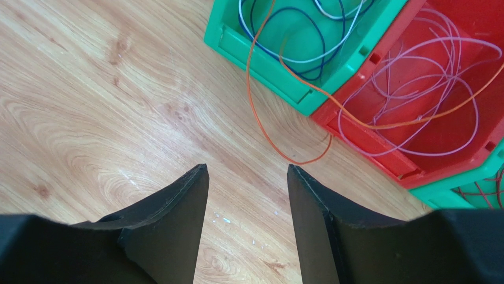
How far does the hand have to reach forward to get level with the red plastic bin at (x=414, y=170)? A rough figure will do.
Answer:
4 cm.
In the left-right direction, how far is the red plastic bin from the fingers? A rough figure will do.
Answer:
Right 15 cm.
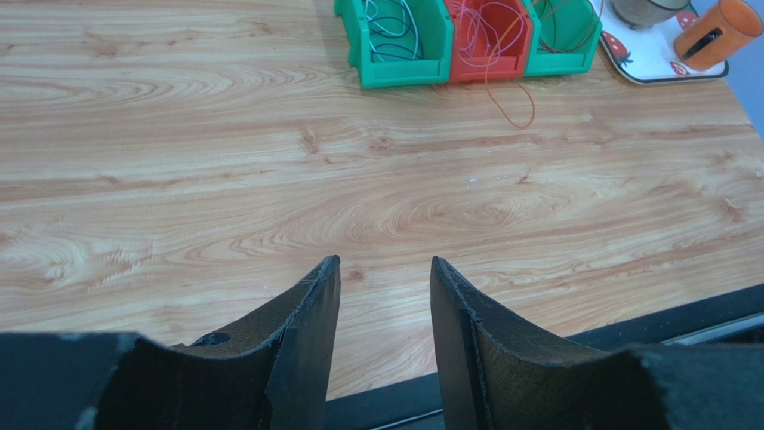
How far does the hand have to reach forward to get level with the green plastic bin at (x=396, y=72)? A rough figure will do.
Answer:
37 cm.
In the left-right direction, how far is the green plastic bin at (x=396, y=72) from the fingers? A rough figure will do.
Answer:
Right 1 cm.
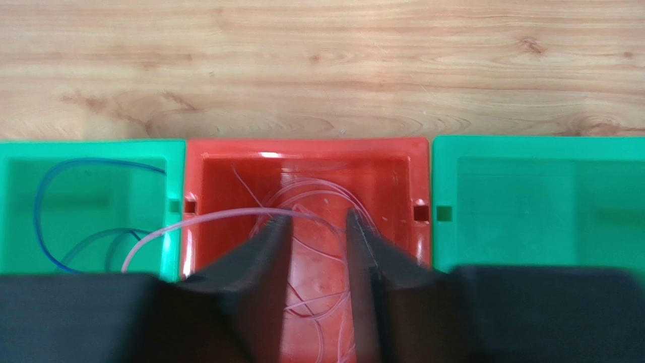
How far does the hand have to reach forward to get level with the green plastic bin at (x=102, y=197)? A rough figure will do.
Answer:
6 cm.
In the left-right direction, how far is the red plastic bin at (x=379, y=167) from the fingers? A rough figure will do.
Answer:
Right 3 cm.
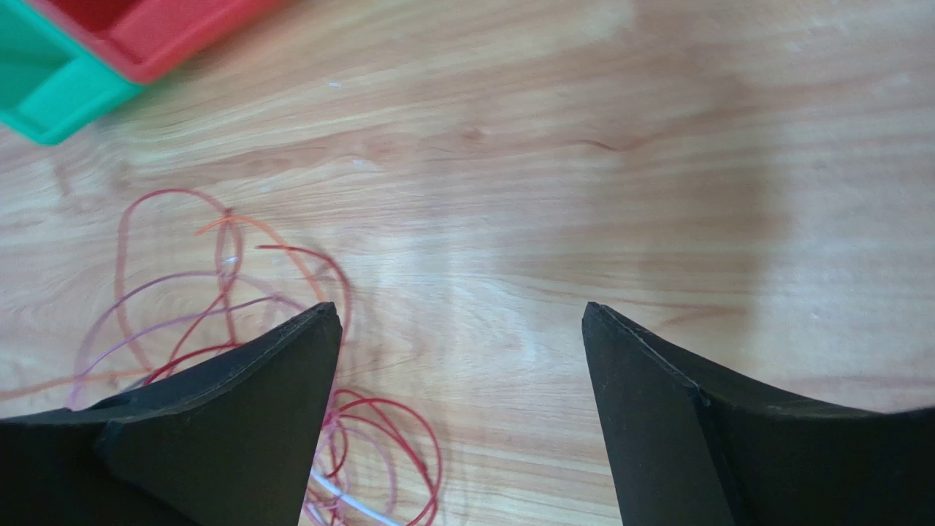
How far does the hand have to reach forward to get level with the green plastic bin at (x=60, y=86)? A rough figure will do.
Answer:
17 cm.
In the left-right direction, how far is the red plastic bin at (x=141, y=33) from the fingers? A rough figure will do.
Answer:
Left 16 cm.
